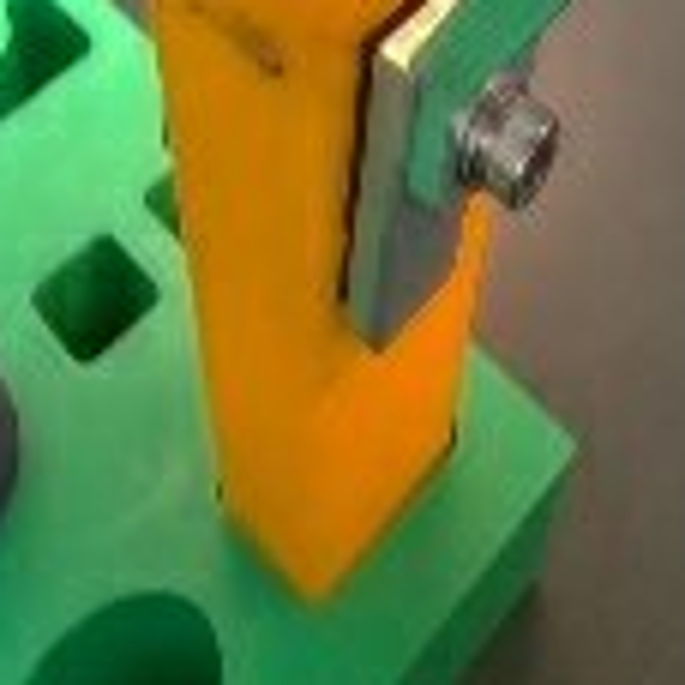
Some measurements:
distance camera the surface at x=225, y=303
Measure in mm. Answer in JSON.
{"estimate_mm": 165}
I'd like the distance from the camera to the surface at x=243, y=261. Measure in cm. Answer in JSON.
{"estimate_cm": 15.6}
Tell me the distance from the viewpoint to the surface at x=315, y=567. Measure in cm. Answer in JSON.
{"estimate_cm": 19.8}
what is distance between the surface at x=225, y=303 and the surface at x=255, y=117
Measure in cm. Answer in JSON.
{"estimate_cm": 3.6}
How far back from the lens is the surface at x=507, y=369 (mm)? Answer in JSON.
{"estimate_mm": 304}
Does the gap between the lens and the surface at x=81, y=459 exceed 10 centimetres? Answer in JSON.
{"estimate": true}
